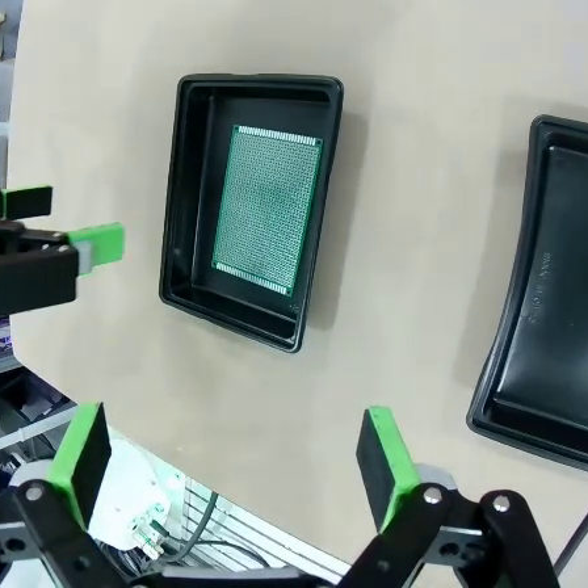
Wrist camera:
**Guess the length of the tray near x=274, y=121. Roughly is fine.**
0.19 m

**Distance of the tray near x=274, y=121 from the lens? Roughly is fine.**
0.34 m

